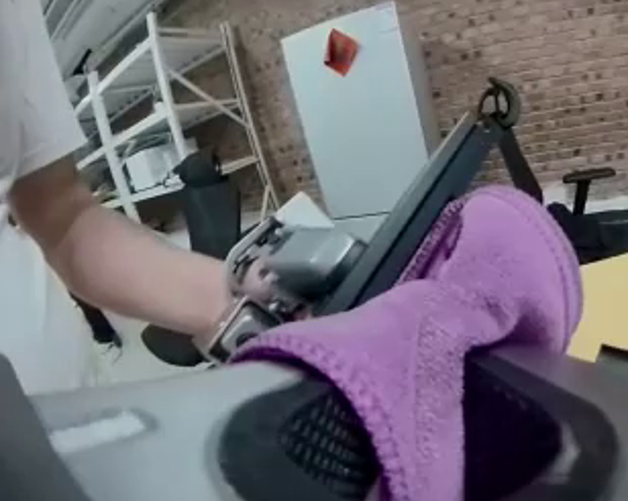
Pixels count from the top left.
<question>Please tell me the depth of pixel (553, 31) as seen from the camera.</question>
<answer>94.6 cm</answer>
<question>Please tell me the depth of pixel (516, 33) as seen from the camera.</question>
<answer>105.2 cm</answer>
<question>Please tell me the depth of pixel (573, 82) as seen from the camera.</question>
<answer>100.7 cm</answer>
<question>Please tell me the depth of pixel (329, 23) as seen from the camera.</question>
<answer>99.2 cm</answer>
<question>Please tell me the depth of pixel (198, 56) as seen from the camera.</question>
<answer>204.1 cm</answer>
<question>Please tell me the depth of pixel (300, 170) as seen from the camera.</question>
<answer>212.6 cm</answer>
